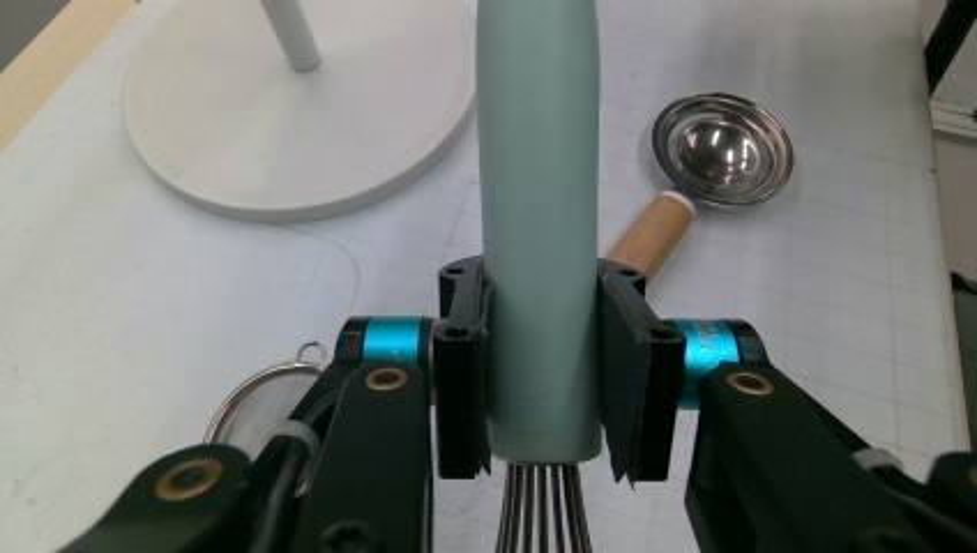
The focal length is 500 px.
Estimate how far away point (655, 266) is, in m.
0.231
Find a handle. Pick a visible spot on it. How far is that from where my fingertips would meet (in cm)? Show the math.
Where the fingertips would meet: pixel (534, 303), depth ≈ 11.2 cm
Handle: pixel (648, 240), depth ≈ 23.0 cm
Ahead = object depth − fingertip depth = 23.0 − 11.2 = 11.8 cm
Right of the fingertips ≈ 6.4 cm
Down from the fingertips ≈ -2.2 cm
Distance = √(ahead² + right² + down²) = √(11.8² + 6.4² + (-2.2)²) = 13.6 cm
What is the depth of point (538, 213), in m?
0.086
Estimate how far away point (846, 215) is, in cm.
25.9
